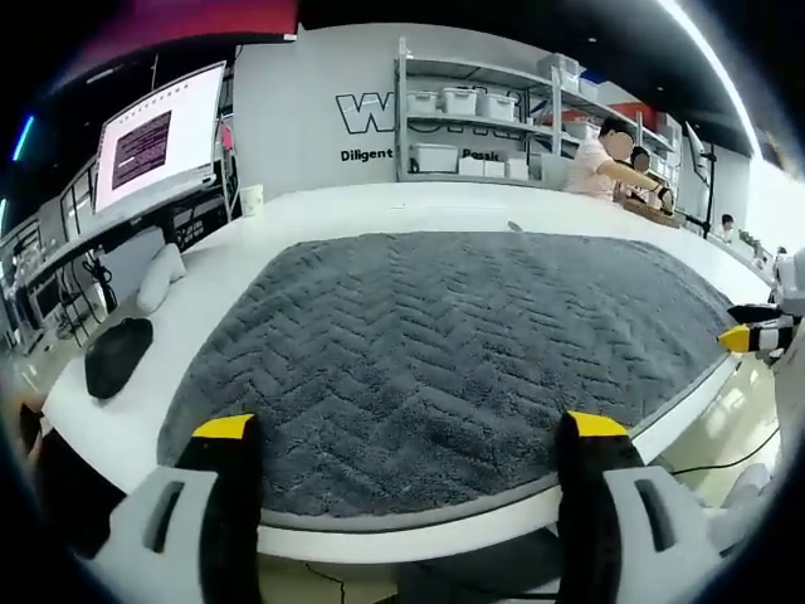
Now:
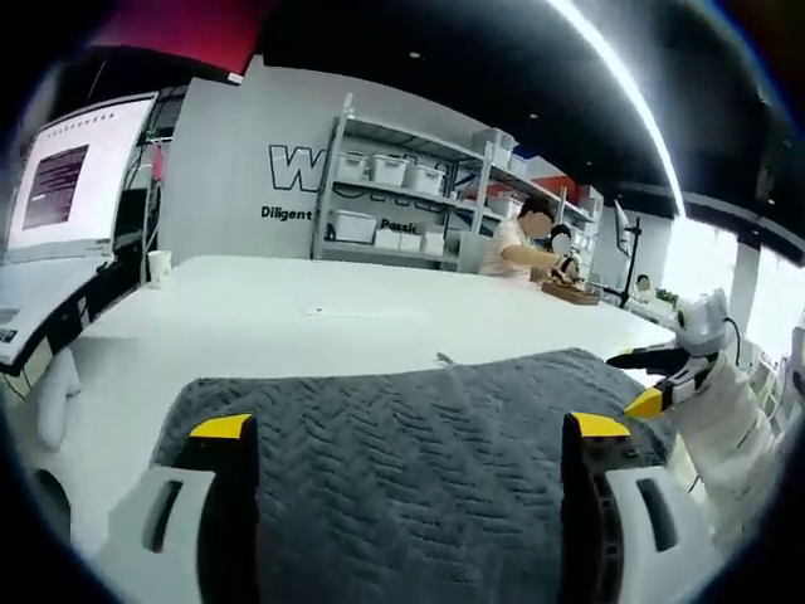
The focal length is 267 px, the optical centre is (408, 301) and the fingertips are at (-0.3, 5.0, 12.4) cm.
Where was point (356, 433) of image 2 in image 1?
[428, 256]
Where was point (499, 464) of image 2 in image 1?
[555, 285]
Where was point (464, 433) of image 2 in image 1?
[524, 263]
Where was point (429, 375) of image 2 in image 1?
[499, 233]
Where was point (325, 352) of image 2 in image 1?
[409, 228]
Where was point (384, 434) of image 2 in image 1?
[451, 257]
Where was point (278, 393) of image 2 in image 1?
[361, 242]
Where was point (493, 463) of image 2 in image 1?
[549, 283]
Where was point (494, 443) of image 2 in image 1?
[552, 272]
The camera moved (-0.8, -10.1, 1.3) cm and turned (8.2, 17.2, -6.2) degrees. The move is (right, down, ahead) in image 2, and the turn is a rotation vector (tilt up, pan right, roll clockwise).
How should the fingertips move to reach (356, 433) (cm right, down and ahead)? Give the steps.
Match in image 1: (428, 256)
Lens distortion: too large to triangulate
Depth by eye: about 21.7 cm
Right of the camera: about -4.7 cm
Down from the camera: about 11.8 cm
Offset = (right, down, depth) - fingertips = (-4.7, 11.8, 21.7) - (-0.3, 5.0, 12.4) = (-4.4, 6.8, 9.3) cm
Would the fingertips close on that exact spot? no
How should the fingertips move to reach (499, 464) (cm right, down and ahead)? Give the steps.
Match in image 1: (555, 285)
Lens distortion: too large to triangulate
Depth by eye: about 20.2 cm
Right of the camera: about 8.5 cm
Down from the camera: about 15.0 cm
Offset = (right, down, depth) - fingertips = (8.5, 15.0, 20.2) - (-0.3, 5.0, 12.4) = (8.8, 10.0, 7.8) cm
Would the fingertips close on that exact spot? no
